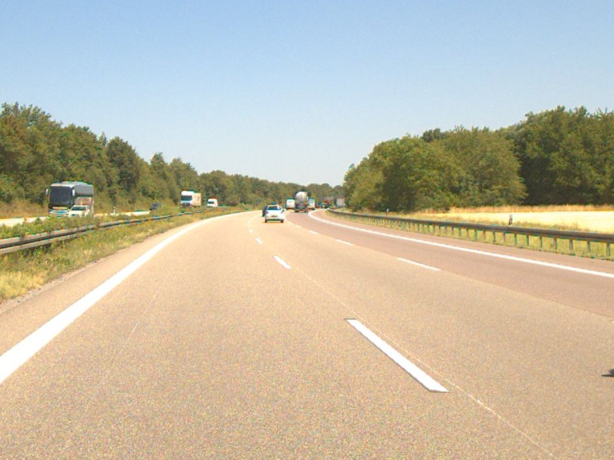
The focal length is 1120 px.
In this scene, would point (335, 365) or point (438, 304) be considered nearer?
point (335, 365)

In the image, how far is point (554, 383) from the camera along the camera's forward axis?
10007 mm

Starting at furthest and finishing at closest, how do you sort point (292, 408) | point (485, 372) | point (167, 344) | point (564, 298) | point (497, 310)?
point (564, 298), point (497, 310), point (167, 344), point (485, 372), point (292, 408)

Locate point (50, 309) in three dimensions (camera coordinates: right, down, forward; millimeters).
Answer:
(-3720, 1098, 16055)

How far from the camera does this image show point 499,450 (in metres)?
7.12

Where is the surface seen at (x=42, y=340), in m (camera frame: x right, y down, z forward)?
(-2.97, 1.19, 12.41)

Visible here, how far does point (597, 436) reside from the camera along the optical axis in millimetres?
7911

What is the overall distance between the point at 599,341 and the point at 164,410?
6633 mm

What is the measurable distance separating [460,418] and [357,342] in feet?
14.5

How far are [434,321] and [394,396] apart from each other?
20.5ft

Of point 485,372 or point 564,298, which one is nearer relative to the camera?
point 485,372

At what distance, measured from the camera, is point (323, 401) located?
8.76m

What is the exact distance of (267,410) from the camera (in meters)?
8.45

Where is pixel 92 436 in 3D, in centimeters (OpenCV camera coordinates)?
(-141, 130, 732)

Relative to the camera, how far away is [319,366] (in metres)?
10.7

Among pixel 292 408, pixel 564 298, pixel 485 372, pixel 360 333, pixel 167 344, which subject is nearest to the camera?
pixel 292 408

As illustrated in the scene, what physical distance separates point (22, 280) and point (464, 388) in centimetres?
1251

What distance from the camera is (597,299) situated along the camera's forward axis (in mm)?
19303

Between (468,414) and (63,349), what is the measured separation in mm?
4961

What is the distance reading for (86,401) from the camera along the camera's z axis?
861 centimetres

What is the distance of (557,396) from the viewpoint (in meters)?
9.30

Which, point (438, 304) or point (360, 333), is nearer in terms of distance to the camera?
point (360, 333)

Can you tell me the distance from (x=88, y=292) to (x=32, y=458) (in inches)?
498
